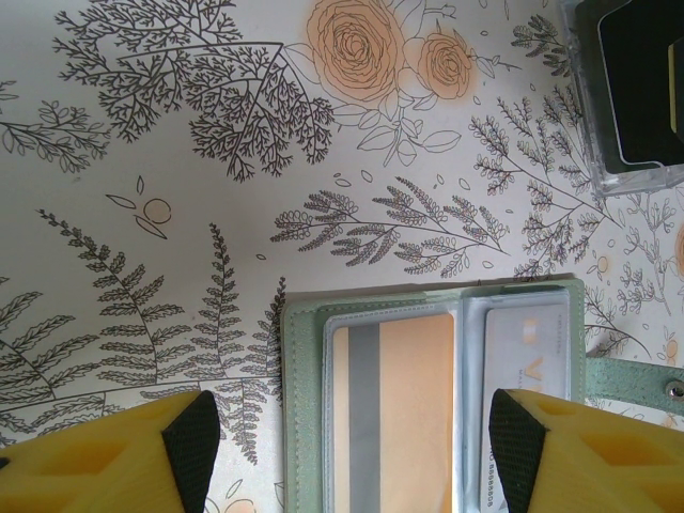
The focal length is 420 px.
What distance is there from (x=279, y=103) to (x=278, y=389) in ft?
0.312

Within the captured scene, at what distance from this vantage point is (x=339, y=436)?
0.142 m

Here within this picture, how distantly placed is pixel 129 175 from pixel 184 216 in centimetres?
1.8

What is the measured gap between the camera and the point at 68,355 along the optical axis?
111 mm

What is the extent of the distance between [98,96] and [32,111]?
16 mm

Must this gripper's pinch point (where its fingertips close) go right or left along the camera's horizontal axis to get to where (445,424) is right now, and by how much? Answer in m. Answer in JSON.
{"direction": "right", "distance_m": 0.038}

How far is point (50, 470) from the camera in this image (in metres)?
0.063

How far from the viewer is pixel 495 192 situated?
0.604 ft

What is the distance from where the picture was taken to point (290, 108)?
138 millimetres

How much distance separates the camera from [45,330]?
10.8 centimetres

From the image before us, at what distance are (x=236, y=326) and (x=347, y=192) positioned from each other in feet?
0.196

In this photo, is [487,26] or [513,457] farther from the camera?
[487,26]

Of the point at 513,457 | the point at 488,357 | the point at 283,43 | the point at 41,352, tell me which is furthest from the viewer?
the point at 488,357

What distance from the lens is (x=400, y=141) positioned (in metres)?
0.159

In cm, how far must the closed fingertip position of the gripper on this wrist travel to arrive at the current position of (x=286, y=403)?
5.0

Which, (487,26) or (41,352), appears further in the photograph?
(487,26)

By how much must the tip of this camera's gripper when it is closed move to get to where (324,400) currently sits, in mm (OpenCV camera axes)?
(-9, 14, 46)

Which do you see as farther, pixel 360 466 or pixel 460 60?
pixel 460 60

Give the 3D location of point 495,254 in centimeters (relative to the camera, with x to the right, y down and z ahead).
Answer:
(6.7, -0.1, 18.5)

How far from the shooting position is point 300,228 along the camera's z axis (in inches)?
5.57

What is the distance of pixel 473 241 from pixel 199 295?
114 millimetres

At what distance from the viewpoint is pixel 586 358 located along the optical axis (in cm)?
21.5

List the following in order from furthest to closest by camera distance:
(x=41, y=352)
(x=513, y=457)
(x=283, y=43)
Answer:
1. (x=283, y=43)
2. (x=41, y=352)
3. (x=513, y=457)

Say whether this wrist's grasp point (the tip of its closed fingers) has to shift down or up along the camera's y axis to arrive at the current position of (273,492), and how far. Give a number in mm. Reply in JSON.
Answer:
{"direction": "down", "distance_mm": 45}

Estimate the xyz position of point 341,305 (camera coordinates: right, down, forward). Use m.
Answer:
(-0.001, 0.017, 0.146)

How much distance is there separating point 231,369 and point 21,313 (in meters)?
0.058

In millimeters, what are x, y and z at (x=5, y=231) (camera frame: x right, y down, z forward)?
(-86, -7, 104)
